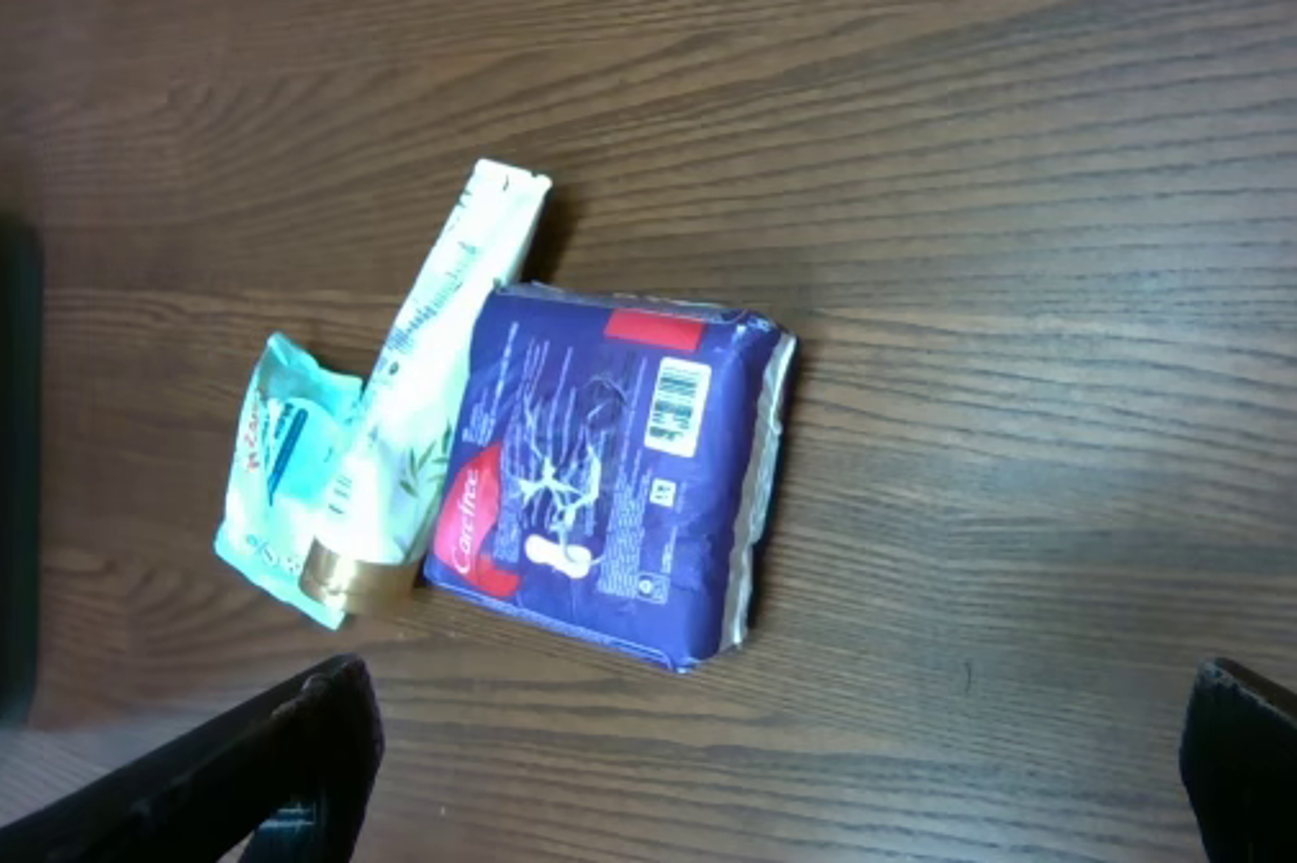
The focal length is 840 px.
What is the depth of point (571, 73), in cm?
38.9
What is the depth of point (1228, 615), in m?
0.277
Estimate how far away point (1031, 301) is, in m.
0.307
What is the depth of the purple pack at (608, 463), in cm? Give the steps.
Physical size ≈ 12.6 cm
Edge pixels: (578, 638), (638, 300)
Size in pixels = √((638 - 578)² + (638 - 300)²) = 343 px
Distance from the camera = focal length × physical size / size in pixels = 840 × 12.6 / 343 = 30.9 cm
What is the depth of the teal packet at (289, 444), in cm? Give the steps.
Physical size ≈ 13.1 cm
Edge pixels: (277, 598), (297, 344)
Size in pixels = √((297 - 277)² + (598 - 344)²) = 255 px
Distance from the camera = focal length × physical size / size in pixels = 840 × 13.1 / 255 = 43.2 cm
